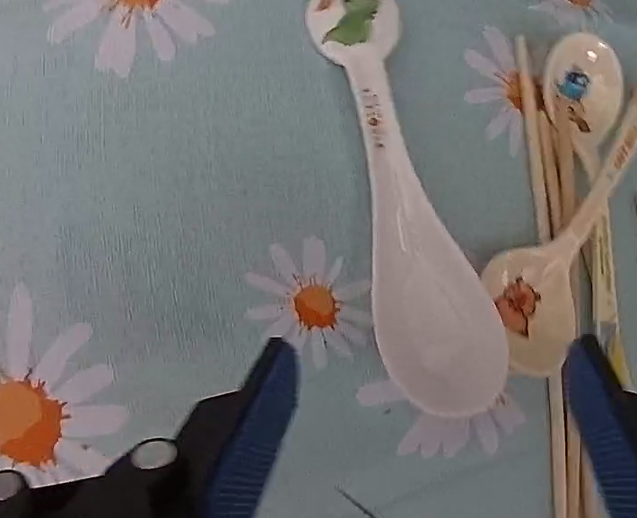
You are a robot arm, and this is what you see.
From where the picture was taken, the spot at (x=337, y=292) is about 6.4 in away.
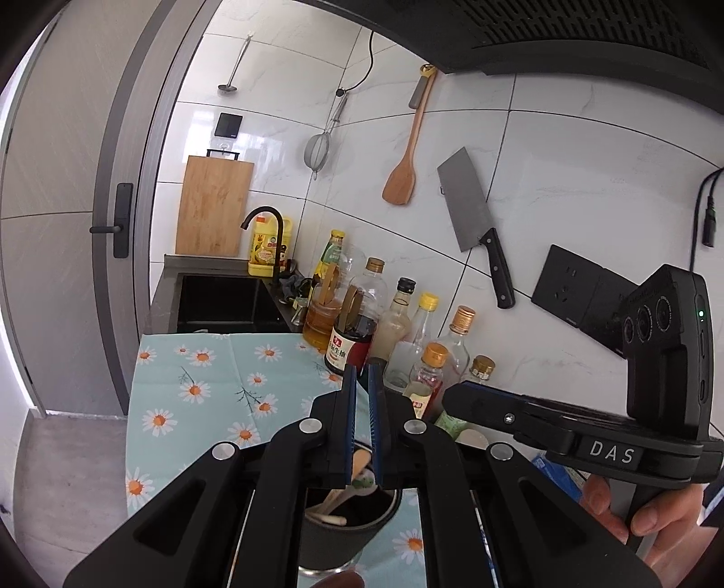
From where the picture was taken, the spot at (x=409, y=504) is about 13.1 in away.
